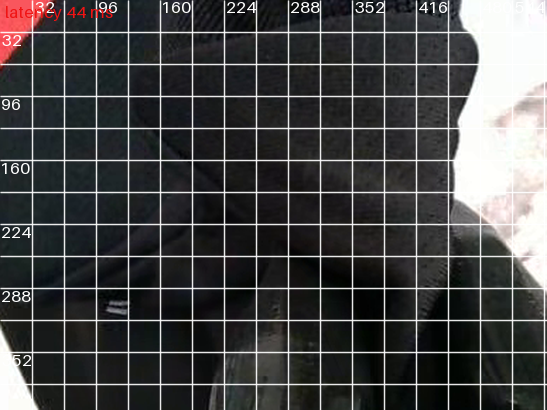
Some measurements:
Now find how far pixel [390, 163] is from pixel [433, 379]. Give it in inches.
0.9
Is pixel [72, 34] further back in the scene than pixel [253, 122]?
yes
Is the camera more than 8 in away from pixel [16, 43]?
no
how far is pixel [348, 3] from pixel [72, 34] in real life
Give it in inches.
4.1
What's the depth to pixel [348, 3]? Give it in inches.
2.6
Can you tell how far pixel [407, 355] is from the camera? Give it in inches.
2.4
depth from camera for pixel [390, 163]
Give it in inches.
2.4
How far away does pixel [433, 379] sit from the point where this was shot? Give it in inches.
2.4
